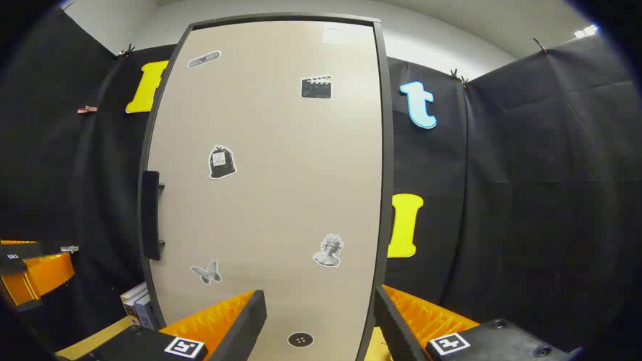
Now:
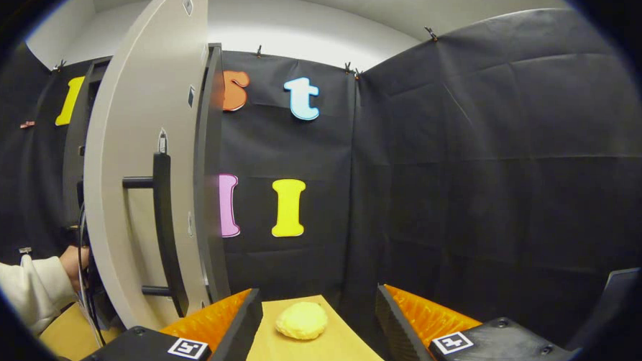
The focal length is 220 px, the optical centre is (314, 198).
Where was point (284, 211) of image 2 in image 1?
[399, 229]
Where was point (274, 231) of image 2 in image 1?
[388, 251]
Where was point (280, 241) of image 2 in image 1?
[390, 262]
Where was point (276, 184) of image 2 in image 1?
[395, 199]
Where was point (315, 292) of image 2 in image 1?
hidden
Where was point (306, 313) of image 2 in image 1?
hidden
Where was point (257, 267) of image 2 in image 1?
hidden
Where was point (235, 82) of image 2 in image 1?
hidden
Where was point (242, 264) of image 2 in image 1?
hidden
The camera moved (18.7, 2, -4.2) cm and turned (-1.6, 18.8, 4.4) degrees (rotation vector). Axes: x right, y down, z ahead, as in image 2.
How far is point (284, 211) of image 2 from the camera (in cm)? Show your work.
Same point in image 1: (399, 229)
Lens distortion: too large to triangulate
Depth ≈ 89.6 cm
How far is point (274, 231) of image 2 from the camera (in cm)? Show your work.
Same point in image 1: (388, 251)
Lens distortion: too large to triangulate
Depth ≈ 89.5 cm
